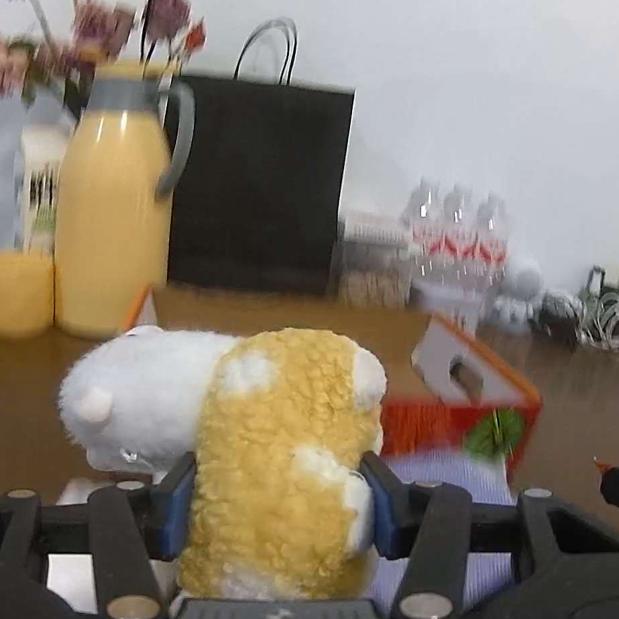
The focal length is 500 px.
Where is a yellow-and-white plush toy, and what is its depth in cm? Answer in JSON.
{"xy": [282, 504], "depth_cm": 11.4}
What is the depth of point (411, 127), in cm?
74.3
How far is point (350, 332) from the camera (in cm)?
55.7
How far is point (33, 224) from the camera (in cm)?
57.2
